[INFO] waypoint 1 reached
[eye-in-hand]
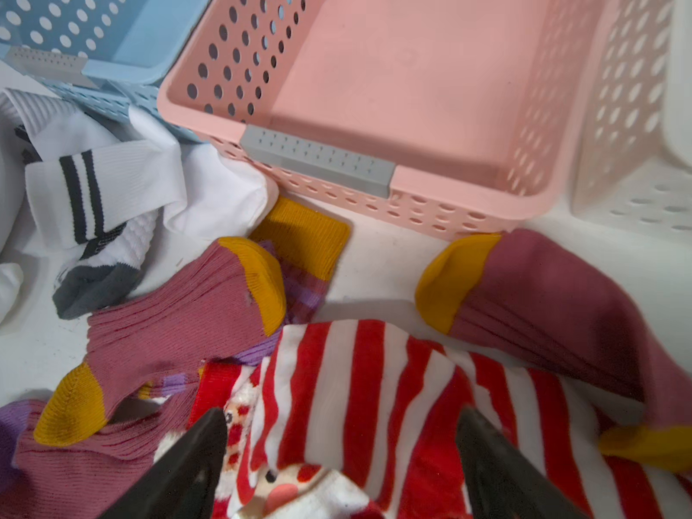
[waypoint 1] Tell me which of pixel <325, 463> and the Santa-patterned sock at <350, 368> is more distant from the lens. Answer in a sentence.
Of pixel <325, 463> and the Santa-patterned sock at <350, 368>, the camera is farther from the Santa-patterned sock at <350, 368>.
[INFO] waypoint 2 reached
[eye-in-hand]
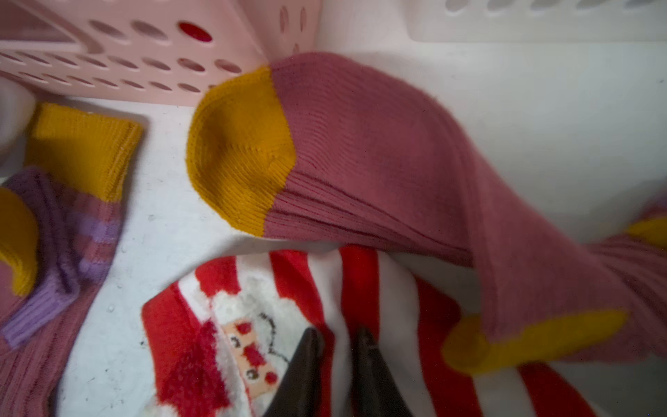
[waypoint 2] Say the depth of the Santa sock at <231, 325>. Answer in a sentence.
The Santa sock at <231, 325> appears at a camera distance of 3.7 inches.
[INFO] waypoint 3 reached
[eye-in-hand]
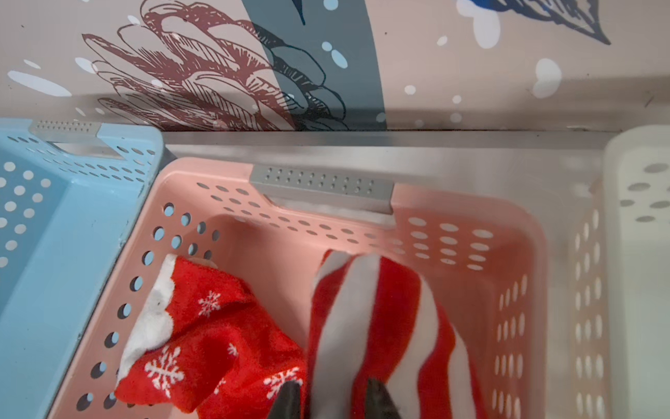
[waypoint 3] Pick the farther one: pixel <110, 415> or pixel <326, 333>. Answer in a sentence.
Measured from the camera, the farther of pixel <110, 415> and pixel <326, 333> is pixel <110, 415>.
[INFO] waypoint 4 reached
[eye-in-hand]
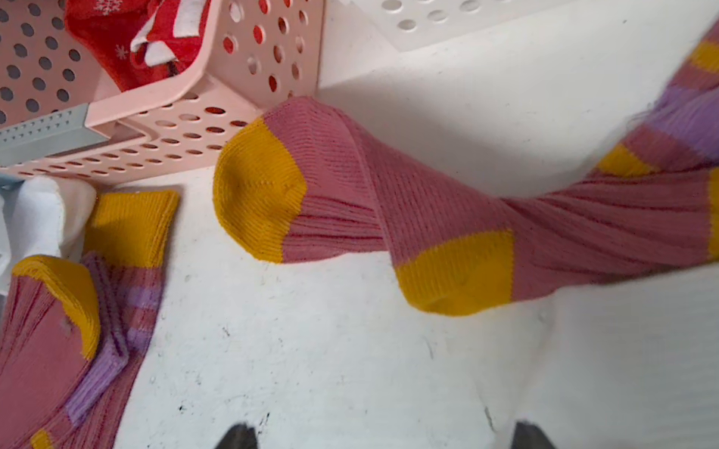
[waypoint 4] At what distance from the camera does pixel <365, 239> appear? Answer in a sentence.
Measured from the camera, pixel <365, 239> is 8.7 inches away.
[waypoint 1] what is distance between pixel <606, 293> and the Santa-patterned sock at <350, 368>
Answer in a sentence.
The distance from pixel <606, 293> to the Santa-patterned sock at <350, 368> is 4.8 inches.
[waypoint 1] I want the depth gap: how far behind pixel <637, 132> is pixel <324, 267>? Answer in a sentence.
The difference in camera distance, pixel <324, 267> minus pixel <637, 132>, is 2.5 inches.
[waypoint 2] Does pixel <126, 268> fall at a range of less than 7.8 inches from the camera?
yes
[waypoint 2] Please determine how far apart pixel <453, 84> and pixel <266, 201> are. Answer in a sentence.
Measured in 3D, the distance from pixel <453, 84> to pixel <266, 201> is 3.9 inches.
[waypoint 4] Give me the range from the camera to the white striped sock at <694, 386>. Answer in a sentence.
Along the camera's viewing axis, the white striped sock at <694, 386> is 6.3 inches out.
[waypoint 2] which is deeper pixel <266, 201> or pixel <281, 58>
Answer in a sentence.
Between pixel <266, 201> and pixel <281, 58>, the object deeper in the scene is pixel <266, 201>.
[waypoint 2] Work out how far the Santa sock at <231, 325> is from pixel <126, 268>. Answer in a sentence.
Taking depth into account, the Santa sock at <231, 325> and pixel <126, 268> are 3.0 inches apart.
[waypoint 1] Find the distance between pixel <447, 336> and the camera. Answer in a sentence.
Relative to the camera, pixel <447, 336> sits at a depth of 7.4 inches.
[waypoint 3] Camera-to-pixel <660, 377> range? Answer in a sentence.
Measured from the camera, pixel <660, 377> is 7.0 inches away.
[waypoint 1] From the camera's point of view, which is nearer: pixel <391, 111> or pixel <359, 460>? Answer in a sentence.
The nearer to the camera, of pixel <391, 111> and pixel <359, 460>, is pixel <359, 460>.
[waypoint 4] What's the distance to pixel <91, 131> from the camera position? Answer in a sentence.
The distance from the camera to pixel <91, 131> comes out to 8.4 inches.
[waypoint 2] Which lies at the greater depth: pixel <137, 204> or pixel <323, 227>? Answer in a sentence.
Of pixel <137, 204> and pixel <323, 227>, the camera is farther from pixel <137, 204>.
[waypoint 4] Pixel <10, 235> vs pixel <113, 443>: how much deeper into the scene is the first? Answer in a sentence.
Depth-wise, pixel <10, 235> exceeds pixel <113, 443> by 3.0 inches.
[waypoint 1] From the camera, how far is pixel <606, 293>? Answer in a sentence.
From where the picture was taken, pixel <606, 293> is about 5.4 inches away.
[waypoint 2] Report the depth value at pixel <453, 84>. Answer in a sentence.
The depth at pixel <453, 84> is 4.2 inches.
